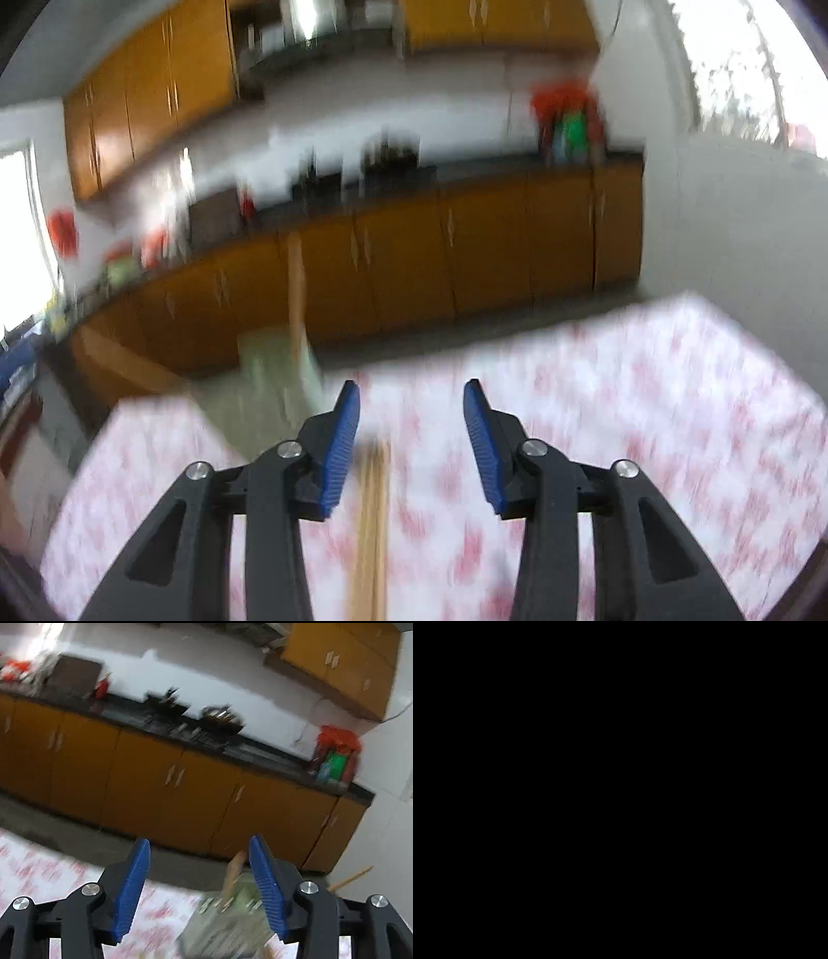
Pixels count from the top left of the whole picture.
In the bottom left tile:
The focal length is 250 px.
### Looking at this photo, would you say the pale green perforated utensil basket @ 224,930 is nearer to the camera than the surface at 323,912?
No.

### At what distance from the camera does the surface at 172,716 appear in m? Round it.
1.5 m.

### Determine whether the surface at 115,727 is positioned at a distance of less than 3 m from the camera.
Yes.

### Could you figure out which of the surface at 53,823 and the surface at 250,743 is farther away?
The surface at 250,743.

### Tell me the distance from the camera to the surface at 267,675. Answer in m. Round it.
1.8 m.

